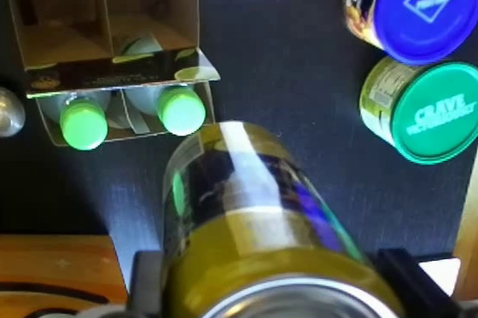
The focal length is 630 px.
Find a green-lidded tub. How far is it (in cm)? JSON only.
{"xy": [424, 103], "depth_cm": 51.0}
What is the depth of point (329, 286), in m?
0.132
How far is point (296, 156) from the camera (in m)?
0.580
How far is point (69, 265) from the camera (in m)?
0.515
